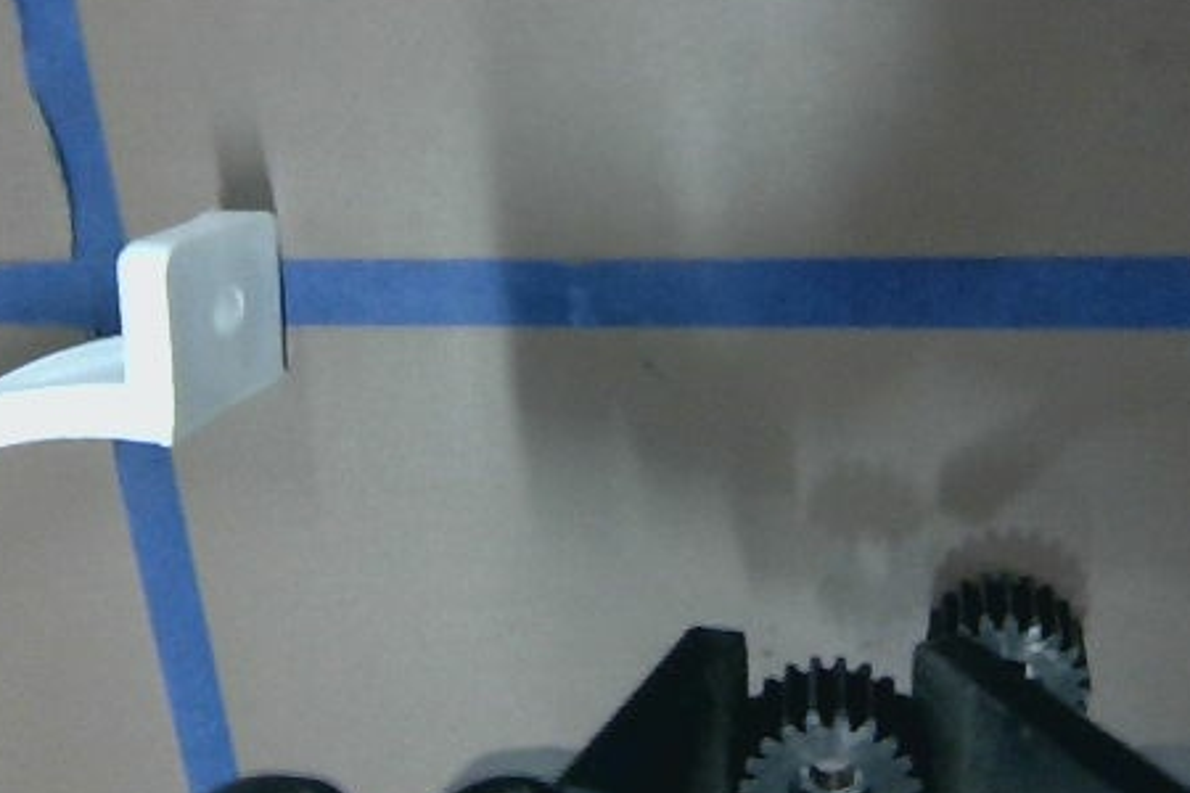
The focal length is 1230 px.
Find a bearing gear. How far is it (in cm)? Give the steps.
Position in the image: (1006, 611)
Opposite edges: (949, 592), (1086, 659)
Size in pixels = √((1086 - 949)² + (659 - 592)²) = 153 px
Actual size ≈ 2.0 cm
Depth = focal length × actual size / size in pixels = 1230 × 2.0 / 153 = 16.1 cm
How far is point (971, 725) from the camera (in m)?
0.122
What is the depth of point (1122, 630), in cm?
17.1
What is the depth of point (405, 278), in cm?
17.2
